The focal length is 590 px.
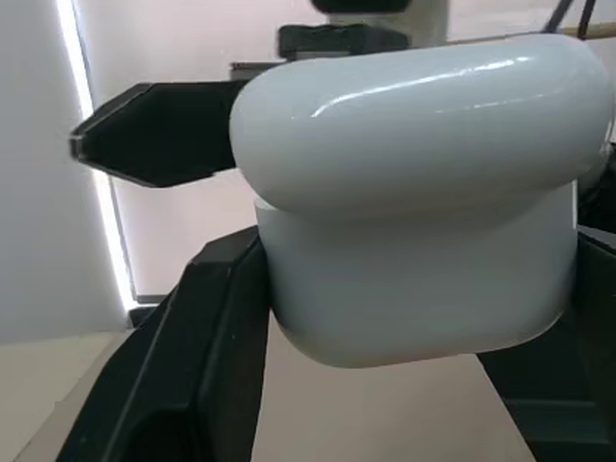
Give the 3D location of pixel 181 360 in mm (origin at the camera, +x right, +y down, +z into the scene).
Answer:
(-14, 14, 66)

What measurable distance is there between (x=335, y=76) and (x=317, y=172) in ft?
0.044

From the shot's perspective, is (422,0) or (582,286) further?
(422,0)

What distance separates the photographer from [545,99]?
0.233 feet

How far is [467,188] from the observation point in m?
0.078

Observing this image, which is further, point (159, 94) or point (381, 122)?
point (159, 94)

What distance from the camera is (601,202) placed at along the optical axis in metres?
0.292

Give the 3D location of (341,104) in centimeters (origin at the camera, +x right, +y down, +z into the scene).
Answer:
(0.4, -1.6, 7.5)

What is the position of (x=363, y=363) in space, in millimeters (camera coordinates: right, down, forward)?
(9, 22, 97)

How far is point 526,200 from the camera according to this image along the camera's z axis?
0.085 metres

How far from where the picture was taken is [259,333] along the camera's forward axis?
94 millimetres

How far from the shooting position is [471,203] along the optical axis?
8.3cm

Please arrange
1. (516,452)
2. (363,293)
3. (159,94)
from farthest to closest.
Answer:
(516,452) → (159,94) → (363,293)

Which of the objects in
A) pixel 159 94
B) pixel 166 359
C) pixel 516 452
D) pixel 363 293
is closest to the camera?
pixel 166 359

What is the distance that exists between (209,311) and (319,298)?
0.023m

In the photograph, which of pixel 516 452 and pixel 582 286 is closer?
pixel 582 286

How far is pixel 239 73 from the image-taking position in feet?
0.625

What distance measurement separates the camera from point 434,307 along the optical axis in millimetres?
92

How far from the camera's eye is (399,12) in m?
0.181

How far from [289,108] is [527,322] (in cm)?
5.1

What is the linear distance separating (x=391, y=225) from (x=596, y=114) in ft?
0.107
